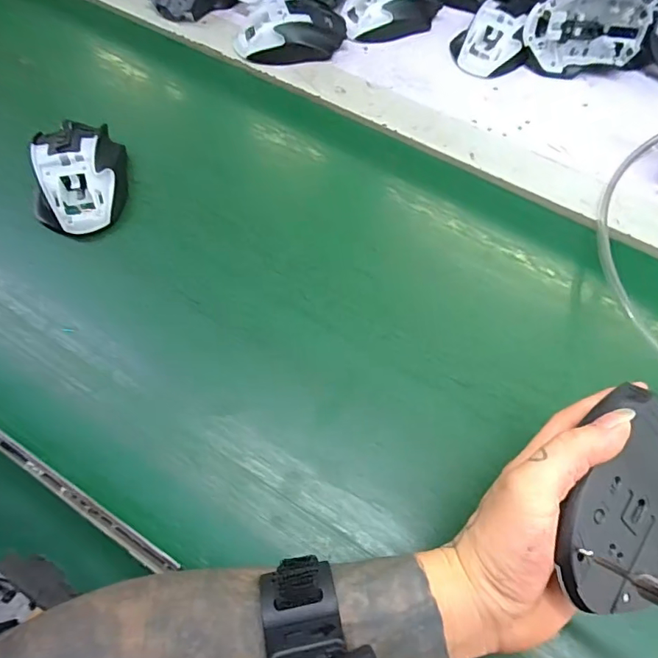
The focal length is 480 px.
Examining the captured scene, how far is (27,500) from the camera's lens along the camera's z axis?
11.87 inches

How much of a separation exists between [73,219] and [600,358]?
0.432 metres

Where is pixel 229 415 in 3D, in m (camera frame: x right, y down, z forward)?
(-0.071, 0.062, 0.337)

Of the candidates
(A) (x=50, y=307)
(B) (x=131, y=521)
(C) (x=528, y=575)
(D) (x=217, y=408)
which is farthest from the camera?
(A) (x=50, y=307)

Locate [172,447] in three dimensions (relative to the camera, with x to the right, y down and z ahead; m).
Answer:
(-0.107, 0.082, 0.323)

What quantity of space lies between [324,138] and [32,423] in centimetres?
34.3

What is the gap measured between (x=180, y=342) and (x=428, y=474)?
0.680ft

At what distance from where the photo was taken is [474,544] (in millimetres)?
226

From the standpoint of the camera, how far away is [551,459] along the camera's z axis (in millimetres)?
218

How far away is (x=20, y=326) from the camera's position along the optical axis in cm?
36.5

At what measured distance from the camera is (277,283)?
38.8cm

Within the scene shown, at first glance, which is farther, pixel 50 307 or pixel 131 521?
pixel 50 307

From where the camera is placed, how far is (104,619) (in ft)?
0.668

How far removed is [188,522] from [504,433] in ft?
0.733

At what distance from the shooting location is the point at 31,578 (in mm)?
271

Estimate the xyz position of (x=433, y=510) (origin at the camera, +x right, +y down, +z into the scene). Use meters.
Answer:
(0.070, 0.121, 0.312)

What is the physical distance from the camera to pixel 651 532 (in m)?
0.233

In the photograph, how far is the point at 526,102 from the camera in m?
0.498

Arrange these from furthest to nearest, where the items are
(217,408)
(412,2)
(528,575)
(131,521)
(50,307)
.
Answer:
(412,2)
(50,307)
(217,408)
(131,521)
(528,575)

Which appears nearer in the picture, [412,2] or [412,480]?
[412,480]

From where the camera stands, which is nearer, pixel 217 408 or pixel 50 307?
pixel 217 408

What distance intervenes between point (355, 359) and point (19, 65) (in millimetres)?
473

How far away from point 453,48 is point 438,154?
16.3 centimetres
